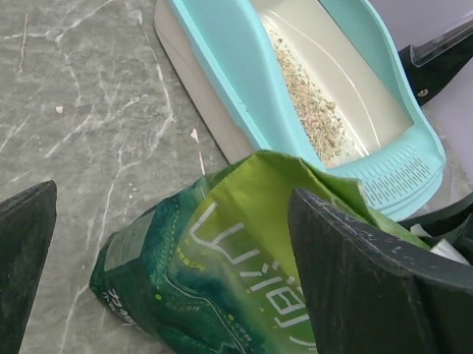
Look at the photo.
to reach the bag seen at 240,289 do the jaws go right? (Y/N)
Y
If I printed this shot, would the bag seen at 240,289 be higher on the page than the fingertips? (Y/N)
N
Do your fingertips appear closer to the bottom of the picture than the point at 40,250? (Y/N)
N
